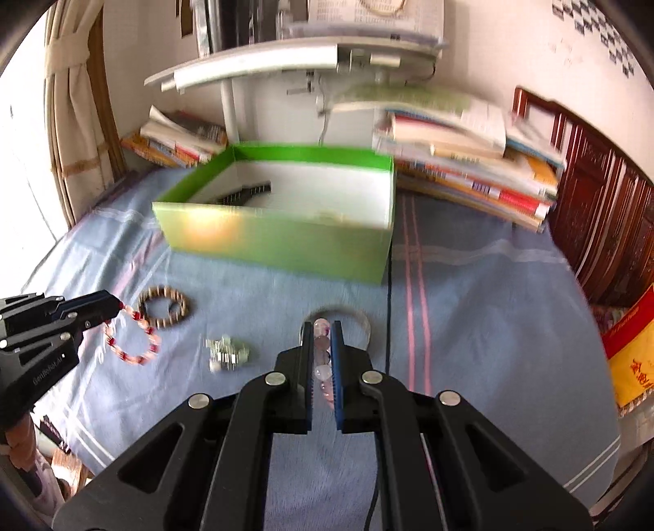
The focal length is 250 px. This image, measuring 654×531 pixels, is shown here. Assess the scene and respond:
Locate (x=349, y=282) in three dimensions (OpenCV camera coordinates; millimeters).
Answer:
(26, 18, 256)

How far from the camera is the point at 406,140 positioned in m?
0.30

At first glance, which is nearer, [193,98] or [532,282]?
[532,282]

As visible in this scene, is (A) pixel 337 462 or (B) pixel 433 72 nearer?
(A) pixel 337 462

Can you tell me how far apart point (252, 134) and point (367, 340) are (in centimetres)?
59.5

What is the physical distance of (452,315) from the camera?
0.21 m

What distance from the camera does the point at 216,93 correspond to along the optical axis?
1.639ft

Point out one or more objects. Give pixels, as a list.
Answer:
- pale pink bead bracelet [323,368]
- yellow-red bag [634,355]
- dark wooden headboard [605,229]

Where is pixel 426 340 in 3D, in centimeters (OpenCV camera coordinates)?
(9.0, 6.6, 20.2)

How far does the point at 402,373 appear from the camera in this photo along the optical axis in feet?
0.60

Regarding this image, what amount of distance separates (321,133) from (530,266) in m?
0.52

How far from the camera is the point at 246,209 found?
1.162 ft

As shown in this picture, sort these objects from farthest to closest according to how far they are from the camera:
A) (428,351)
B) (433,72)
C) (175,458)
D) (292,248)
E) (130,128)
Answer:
(130,128), (433,72), (292,248), (428,351), (175,458)

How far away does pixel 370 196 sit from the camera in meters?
0.38

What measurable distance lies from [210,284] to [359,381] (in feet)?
0.74

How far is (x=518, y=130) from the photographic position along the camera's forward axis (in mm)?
241

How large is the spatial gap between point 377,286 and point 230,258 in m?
0.17

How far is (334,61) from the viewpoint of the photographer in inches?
8.54
